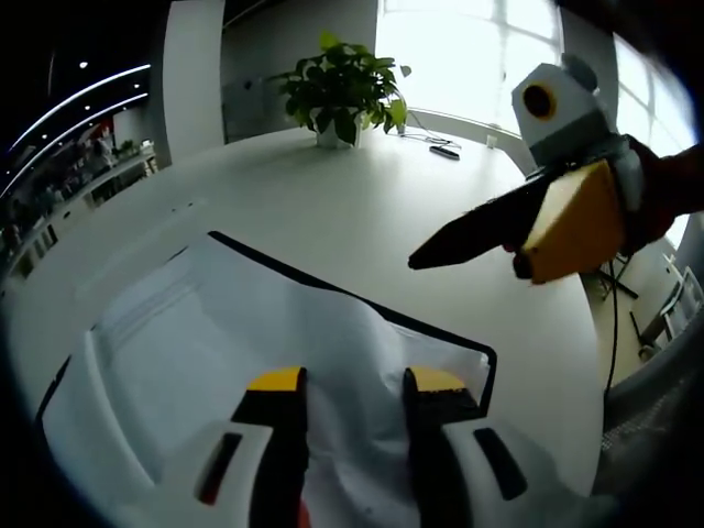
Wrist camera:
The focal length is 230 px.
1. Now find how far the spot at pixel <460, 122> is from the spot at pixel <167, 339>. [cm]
224.5 cm
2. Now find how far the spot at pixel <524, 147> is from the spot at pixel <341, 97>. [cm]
189.4 cm
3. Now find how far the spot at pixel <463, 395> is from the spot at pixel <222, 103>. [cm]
377.7 cm
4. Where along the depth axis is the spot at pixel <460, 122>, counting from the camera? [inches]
63.4 in
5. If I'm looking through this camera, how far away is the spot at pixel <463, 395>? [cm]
7.4 cm
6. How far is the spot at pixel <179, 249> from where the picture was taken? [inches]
8.7 in
